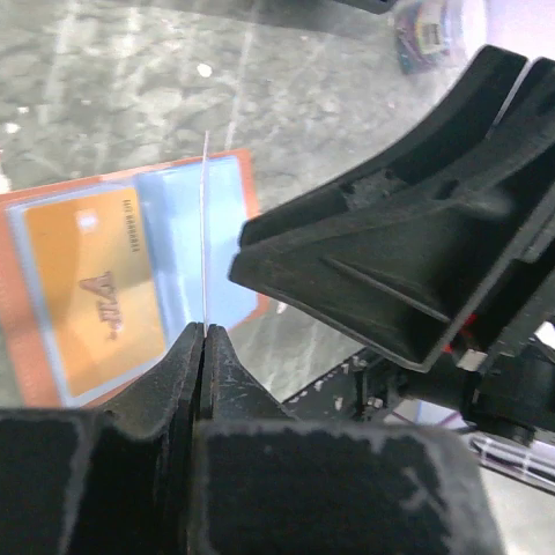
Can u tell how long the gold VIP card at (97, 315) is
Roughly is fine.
9 centimeters.
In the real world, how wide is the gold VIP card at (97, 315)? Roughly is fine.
6 centimeters.
